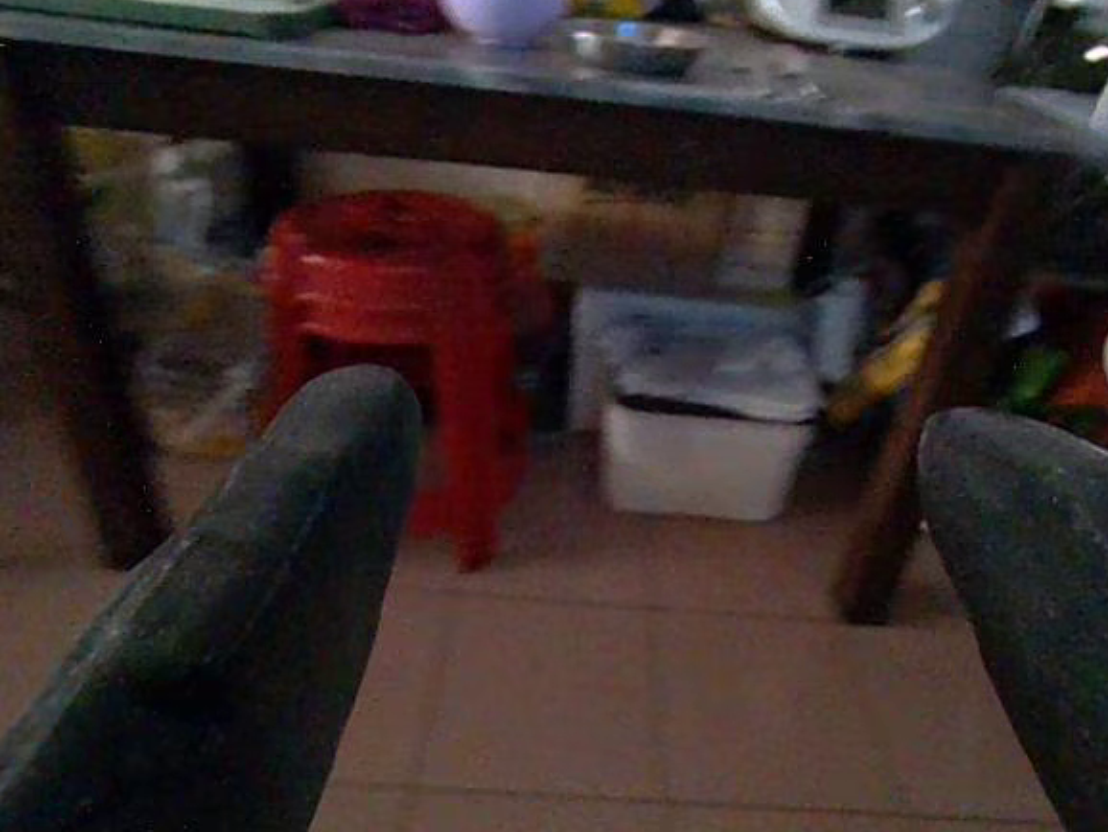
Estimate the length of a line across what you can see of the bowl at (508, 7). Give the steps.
True size ~ 12.6 cm
Edges: (440, 0), (564, 14)
Apparent size = sqrt((564 - 440)**2 + (14 - 0)**2) = 125 px
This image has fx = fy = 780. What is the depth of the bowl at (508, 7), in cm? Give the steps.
Distance = focal length * true size / apparent size = 780 * 12.6 / 125 = 78.6 cm
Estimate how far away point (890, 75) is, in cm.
91.9
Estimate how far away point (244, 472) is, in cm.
7.3
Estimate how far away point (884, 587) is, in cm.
107.6
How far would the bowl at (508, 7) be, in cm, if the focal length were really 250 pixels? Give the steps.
Distance = focal length * true size / apparent size = 250 * 12.6 / 125 = 25.2 cm
